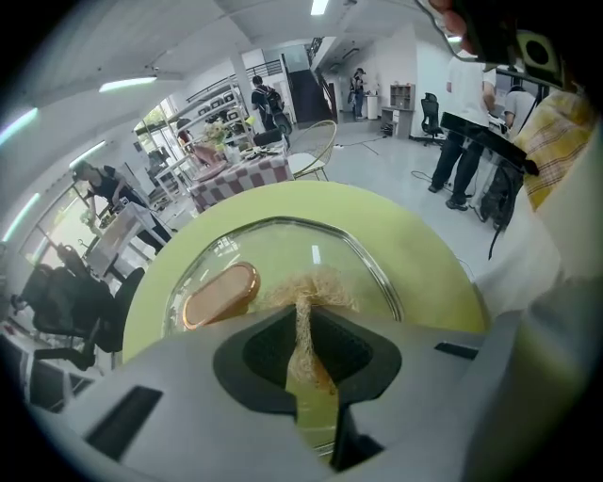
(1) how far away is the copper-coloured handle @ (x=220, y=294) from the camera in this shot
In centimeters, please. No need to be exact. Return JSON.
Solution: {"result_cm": 10}
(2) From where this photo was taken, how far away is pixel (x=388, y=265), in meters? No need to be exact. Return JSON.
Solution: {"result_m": 0.16}
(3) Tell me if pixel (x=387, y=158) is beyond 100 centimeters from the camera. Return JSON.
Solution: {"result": true}
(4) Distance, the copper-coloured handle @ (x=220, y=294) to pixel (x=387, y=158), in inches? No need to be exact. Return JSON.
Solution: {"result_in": 113}
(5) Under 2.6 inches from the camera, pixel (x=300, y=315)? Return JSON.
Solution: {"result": false}
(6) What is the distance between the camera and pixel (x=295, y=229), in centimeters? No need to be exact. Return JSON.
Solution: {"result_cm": 23}
